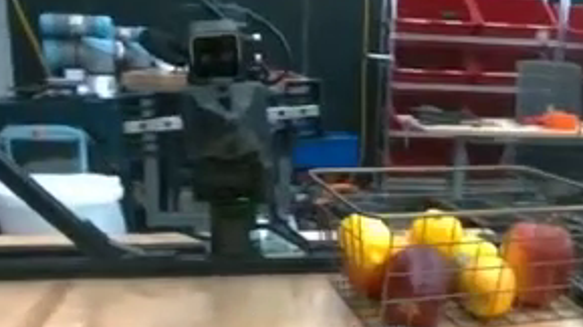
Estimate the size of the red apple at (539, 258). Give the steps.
Actual size ~ 8.4 cm
Endpoints: (539, 225), (539, 305)
Size in the image = 305 - 225 = 80 px
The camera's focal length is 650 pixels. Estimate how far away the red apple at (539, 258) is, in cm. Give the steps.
Distance from the camera = focal length * actual size / size in the image = 650 * 8.4 / 80 = 68.2 cm
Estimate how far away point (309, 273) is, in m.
0.777
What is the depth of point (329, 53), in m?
4.807
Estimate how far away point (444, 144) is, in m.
3.808
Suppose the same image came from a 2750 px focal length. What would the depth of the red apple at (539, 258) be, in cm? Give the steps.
Distance from the camera = focal length * actual size / size in the image = 2750 * 8.4 / 80 = 288.8 cm
